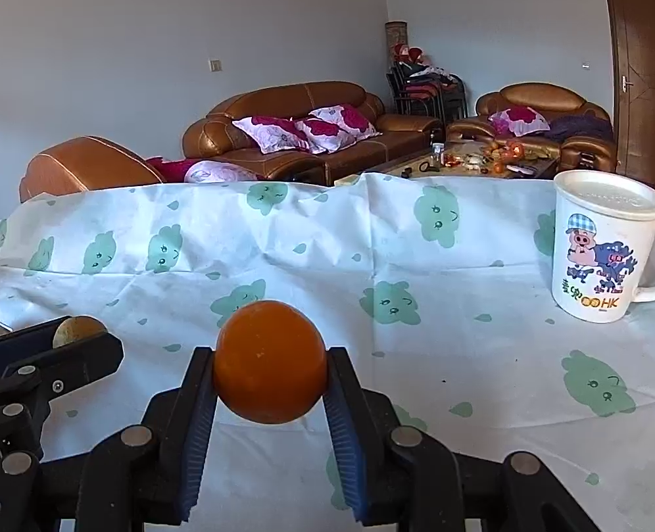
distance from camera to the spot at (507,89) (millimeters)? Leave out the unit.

3410

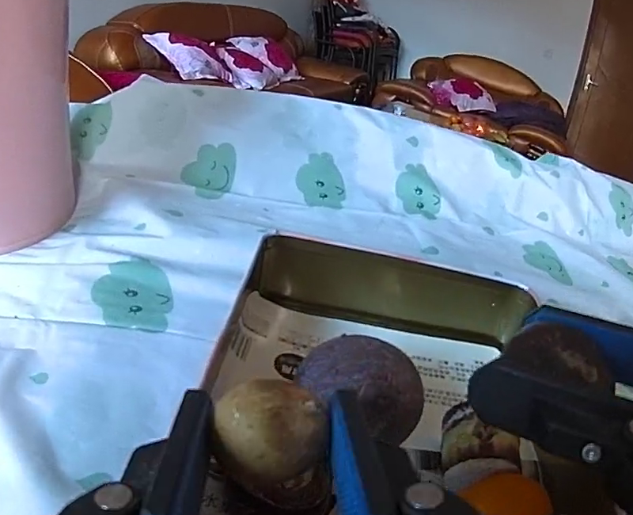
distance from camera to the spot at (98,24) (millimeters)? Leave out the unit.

2357

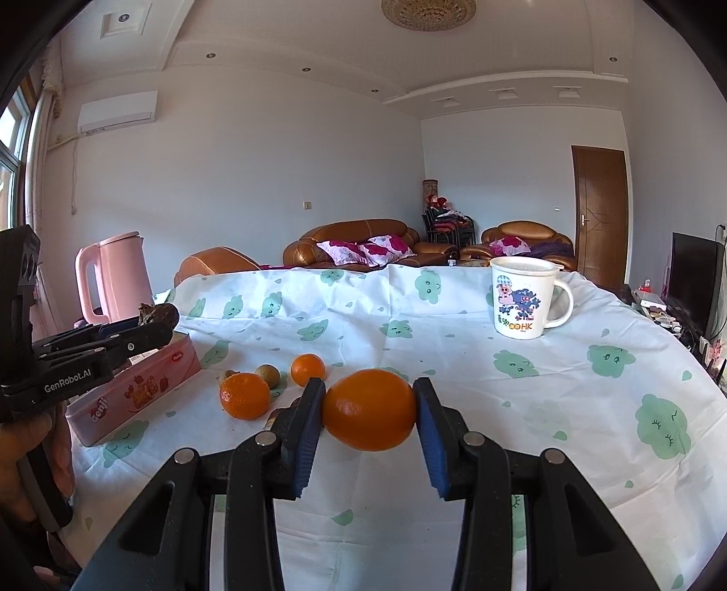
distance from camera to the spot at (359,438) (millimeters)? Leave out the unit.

103

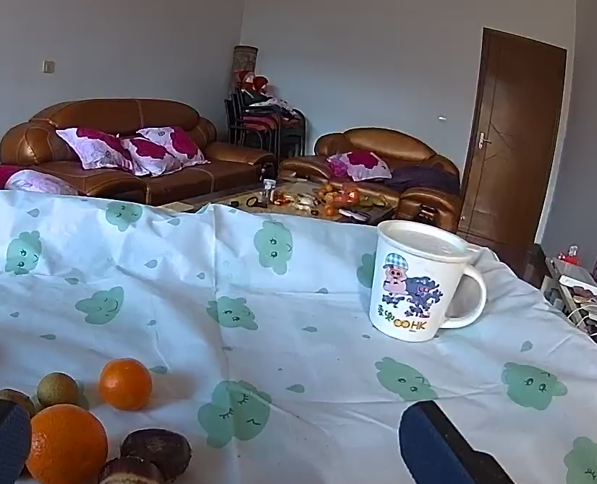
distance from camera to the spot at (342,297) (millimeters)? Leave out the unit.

487

